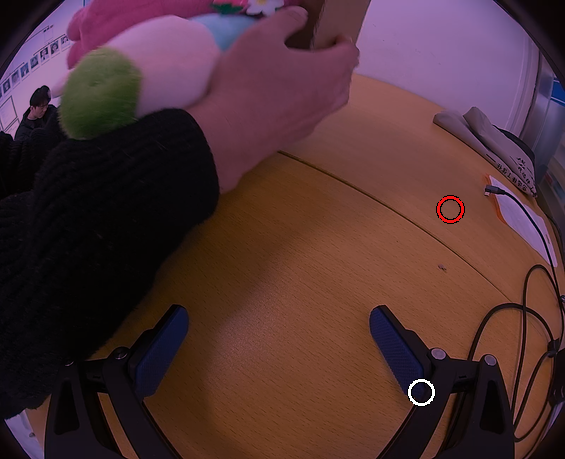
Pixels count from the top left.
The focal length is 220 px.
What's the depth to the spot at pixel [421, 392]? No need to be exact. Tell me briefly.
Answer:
Looks like 50 mm.
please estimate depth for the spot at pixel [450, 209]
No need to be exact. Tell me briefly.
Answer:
161 mm, roughly.
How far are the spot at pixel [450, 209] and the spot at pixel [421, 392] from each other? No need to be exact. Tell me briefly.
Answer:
Approximately 181 mm.
